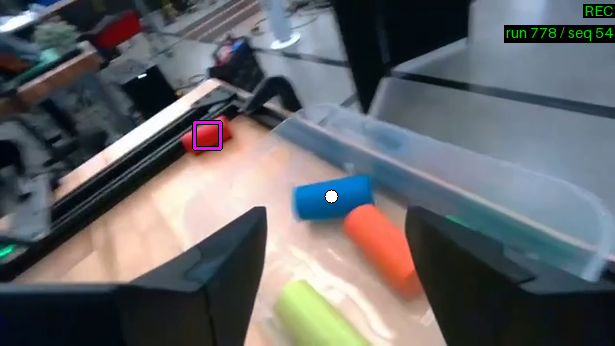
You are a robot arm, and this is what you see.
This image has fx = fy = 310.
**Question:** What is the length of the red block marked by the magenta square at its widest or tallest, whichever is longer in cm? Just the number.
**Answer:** 6

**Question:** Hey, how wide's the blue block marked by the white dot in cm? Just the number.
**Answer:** 3

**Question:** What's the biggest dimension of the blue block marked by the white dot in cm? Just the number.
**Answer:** 6

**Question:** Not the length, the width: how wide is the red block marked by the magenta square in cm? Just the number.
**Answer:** 3

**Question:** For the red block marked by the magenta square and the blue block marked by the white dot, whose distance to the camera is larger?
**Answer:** red block

